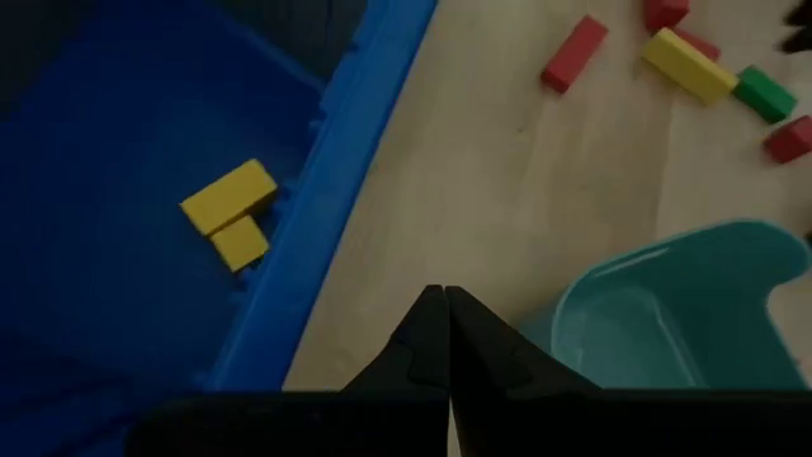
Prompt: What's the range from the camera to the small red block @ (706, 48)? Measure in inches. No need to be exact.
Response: 17 in

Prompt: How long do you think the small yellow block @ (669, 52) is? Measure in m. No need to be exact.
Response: 0.09 m

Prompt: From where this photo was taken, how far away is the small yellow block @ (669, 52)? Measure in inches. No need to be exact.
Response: 16 in

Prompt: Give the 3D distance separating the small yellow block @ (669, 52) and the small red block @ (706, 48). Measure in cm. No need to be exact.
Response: 5 cm

